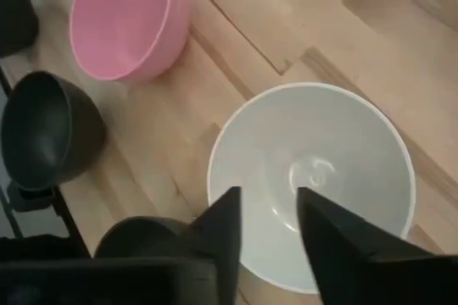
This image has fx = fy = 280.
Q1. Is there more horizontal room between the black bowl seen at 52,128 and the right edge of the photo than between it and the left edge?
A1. yes

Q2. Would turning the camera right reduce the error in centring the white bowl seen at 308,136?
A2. yes

